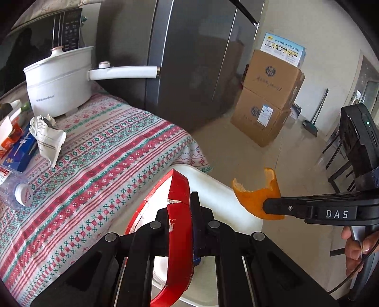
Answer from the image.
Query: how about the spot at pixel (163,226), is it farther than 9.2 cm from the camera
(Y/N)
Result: N
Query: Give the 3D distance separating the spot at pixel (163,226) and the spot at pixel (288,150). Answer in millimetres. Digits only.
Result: 1281
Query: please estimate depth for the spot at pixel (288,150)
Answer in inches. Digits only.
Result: 39
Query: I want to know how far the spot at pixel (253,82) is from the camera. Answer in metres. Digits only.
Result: 0.78
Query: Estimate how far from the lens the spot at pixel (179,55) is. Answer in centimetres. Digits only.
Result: 39
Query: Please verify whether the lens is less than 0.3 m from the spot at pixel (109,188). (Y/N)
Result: Y
